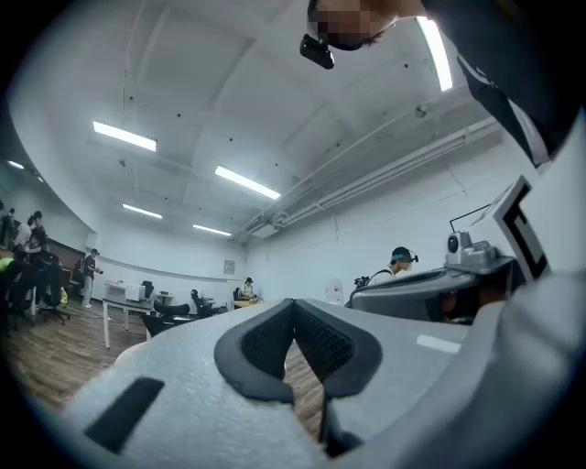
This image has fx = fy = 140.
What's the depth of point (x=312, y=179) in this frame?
Approximately 128.7 inches.
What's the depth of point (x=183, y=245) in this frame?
Approximately 167.7 inches.
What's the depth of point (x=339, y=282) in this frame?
Approximately 101.9 inches.
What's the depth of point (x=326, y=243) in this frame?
Approximately 124.2 inches.
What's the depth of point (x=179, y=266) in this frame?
Approximately 156.4 inches.
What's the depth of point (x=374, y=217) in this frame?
Approximately 98.8 inches.
